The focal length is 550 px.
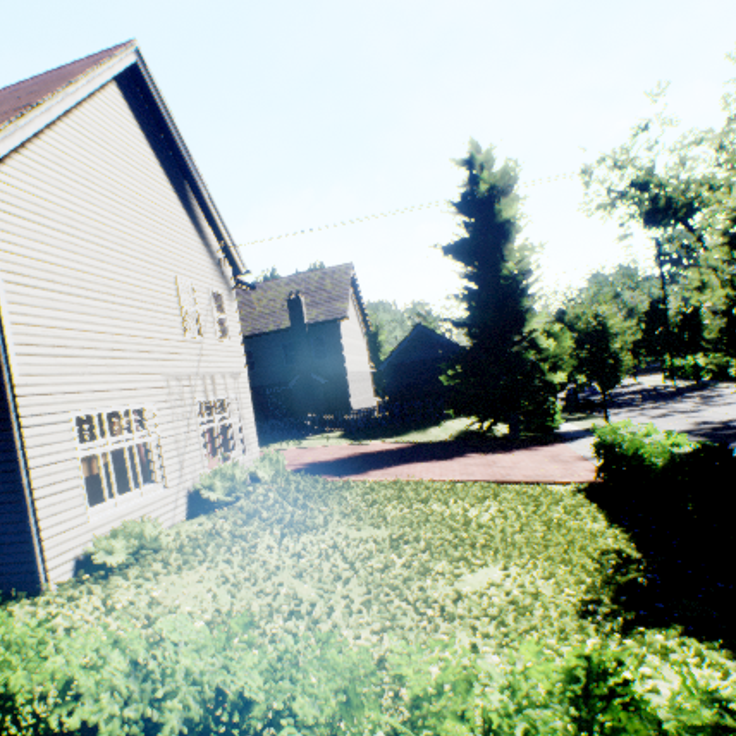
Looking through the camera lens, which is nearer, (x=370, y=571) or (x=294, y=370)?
(x=370, y=571)

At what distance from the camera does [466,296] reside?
27876mm

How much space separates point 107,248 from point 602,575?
11239mm

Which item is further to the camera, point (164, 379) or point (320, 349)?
point (320, 349)

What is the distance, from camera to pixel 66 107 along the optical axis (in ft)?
33.2

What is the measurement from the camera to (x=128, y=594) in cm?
795

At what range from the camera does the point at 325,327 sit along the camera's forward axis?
3595 centimetres

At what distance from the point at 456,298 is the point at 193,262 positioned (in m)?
17.3

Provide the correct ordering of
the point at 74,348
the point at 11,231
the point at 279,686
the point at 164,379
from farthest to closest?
the point at 164,379, the point at 74,348, the point at 11,231, the point at 279,686

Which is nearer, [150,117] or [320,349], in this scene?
[150,117]

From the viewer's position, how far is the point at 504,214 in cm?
2712

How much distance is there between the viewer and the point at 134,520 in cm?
1017

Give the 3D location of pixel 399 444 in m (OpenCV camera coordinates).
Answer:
(1.49, 3.88, 27.50)

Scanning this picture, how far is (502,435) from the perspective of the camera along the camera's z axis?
29761 millimetres

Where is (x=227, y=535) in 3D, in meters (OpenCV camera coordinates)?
(-2.86, 3.42, 10.67)

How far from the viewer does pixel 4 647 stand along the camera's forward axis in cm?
420

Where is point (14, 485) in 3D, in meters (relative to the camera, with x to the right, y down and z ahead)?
(-5.66, 1.87, 8.05)

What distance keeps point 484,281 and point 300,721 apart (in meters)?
26.7

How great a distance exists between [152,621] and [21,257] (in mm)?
6290

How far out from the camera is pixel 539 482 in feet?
57.6

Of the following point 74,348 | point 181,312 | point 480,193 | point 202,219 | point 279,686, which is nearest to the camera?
point 279,686

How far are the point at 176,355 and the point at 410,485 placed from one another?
7902 millimetres

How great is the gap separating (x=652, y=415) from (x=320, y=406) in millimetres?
18788
